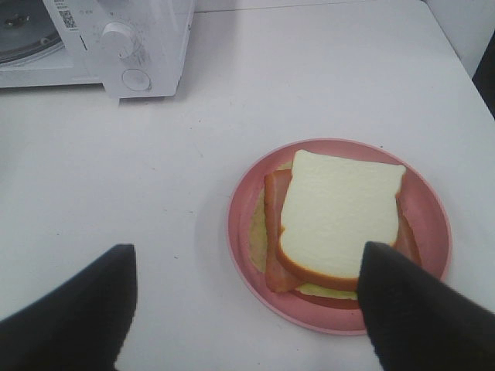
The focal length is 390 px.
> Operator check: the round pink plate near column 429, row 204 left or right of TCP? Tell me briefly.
Pretty sure it's right.
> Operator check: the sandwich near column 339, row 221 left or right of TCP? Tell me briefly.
Pretty sure it's right.
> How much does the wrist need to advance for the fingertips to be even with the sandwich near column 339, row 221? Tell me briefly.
7.9 in from the fingertips.
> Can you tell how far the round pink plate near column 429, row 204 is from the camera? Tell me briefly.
The depth is 15.1 in.
